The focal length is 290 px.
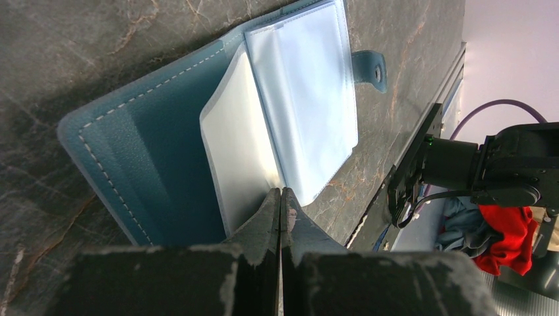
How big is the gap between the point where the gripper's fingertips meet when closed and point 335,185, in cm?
7.3

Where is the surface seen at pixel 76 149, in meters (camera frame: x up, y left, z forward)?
(0.003, 0.056, 0.076)

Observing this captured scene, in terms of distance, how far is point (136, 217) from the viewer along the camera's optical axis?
90 millimetres

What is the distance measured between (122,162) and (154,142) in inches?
0.45

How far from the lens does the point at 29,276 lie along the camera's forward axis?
77 millimetres

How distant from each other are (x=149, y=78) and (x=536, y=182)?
1.145 feet

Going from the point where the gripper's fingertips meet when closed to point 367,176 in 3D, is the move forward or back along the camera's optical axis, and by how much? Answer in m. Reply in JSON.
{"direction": "forward", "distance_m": 0.110}

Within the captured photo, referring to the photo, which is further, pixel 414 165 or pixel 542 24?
pixel 542 24

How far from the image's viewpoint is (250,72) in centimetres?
11.9

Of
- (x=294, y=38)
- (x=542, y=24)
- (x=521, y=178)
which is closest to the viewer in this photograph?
(x=294, y=38)

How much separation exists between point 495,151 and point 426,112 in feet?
0.335

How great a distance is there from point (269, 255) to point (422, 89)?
34.9 cm

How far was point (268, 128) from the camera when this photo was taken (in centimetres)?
13.4

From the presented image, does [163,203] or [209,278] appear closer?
[209,278]

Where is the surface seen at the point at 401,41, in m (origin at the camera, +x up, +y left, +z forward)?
(0.110, -0.110, 0.264)

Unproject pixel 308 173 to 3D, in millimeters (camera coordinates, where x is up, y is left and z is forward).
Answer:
(-8, -13, 154)

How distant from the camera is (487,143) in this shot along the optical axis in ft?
1.123

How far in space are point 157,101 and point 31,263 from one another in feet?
0.184

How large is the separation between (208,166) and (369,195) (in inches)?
7.93

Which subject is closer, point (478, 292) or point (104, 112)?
point (478, 292)

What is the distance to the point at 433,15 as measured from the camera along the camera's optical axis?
1.087 feet

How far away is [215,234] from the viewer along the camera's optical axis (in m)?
0.119

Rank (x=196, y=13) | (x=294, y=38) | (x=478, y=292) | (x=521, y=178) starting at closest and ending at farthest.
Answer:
1. (x=478, y=292)
2. (x=196, y=13)
3. (x=294, y=38)
4. (x=521, y=178)

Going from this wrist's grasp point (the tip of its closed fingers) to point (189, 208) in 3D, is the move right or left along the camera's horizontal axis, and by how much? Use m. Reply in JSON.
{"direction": "left", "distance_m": 0.033}

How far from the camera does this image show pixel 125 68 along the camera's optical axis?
0.280ft

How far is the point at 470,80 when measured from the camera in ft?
1.881

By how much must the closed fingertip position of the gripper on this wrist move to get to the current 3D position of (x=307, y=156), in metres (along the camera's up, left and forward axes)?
(0.020, -0.014, 0.001)
